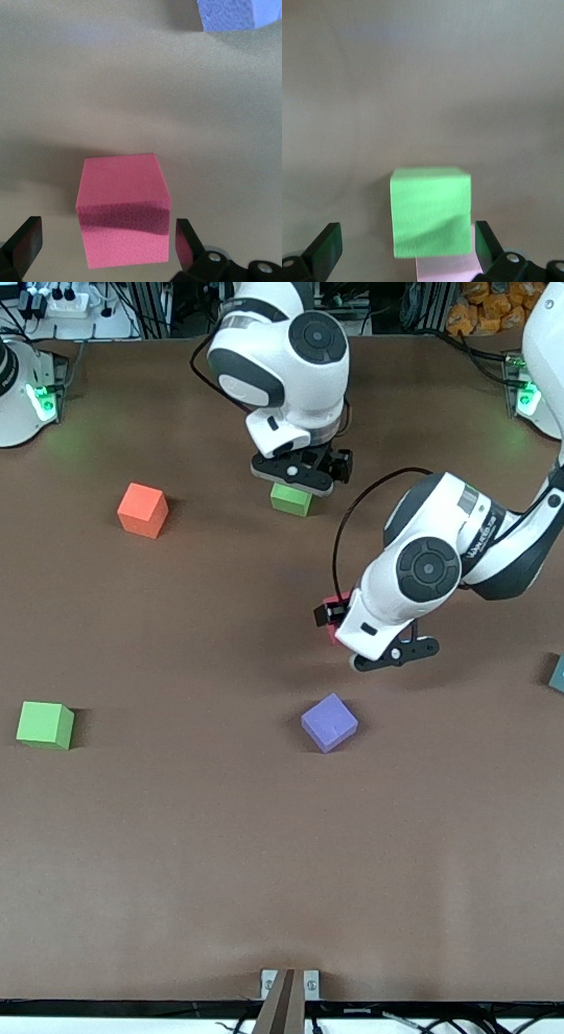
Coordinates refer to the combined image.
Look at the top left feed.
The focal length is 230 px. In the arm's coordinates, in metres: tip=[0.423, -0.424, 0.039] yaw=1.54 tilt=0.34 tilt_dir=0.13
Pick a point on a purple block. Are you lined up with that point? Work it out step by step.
Purple block: pixel (250, 15)
Going straight down, the gripper lands at: (109, 229)
Gap right in the image: about 0.072 m
Gap up in the image: about 0.134 m
Image right, in the arm's axes = (cos(yaw), sin(yaw)) = (cos(1.54), sin(1.54)) = (0.031, 1.000)
Image up, in the arm's axes = (-sin(yaw), cos(yaw)) = (-1.000, 0.031)
Move = gap right * image right + gap up * image up = 0.072 * (0.031, 1.000) + 0.134 * (-1.000, 0.031) = (-0.132, 0.076) m
New position = tip + move = (0.423, -0.424) + (-0.132, 0.076) = (0.291, -0.348) m
Length of the move = sqrt((-0.132)^2 + 0.076^2) = 0.152 m
Lined up (within 0.02 m)? 0.152 >= 0.02, so no
